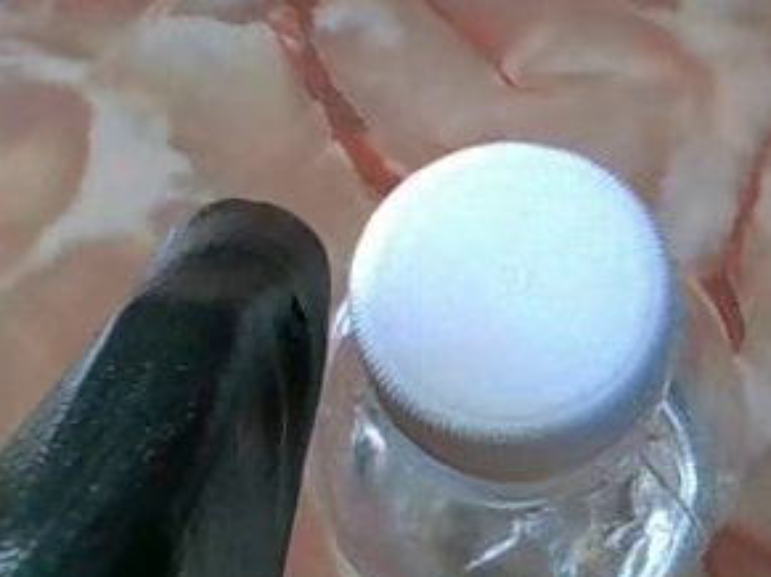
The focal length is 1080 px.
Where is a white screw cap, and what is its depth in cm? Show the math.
Location: (510, 284)
Edges: (441, 159), (589, 455)
Span in the image = √((589 − 441)² + (455 − 159)²) = 331 px
Actual span ≈ 3.0 cm
Depth = focal length × actual span / span in the image = 1080 × 3.0 / 331 = 9.8 cm
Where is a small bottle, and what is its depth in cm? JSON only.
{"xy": [525, 469], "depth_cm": 9.1}
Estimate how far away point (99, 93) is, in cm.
27.2
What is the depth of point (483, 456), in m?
0.090
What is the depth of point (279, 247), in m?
0.096
